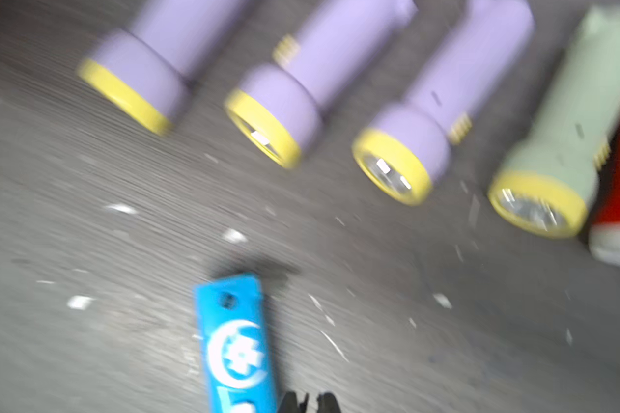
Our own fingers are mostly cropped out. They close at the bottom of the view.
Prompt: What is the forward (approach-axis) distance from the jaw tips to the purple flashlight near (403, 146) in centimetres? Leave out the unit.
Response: 10.0

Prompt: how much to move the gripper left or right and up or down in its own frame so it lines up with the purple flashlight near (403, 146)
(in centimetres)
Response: right: 4.2 and up: 4.5

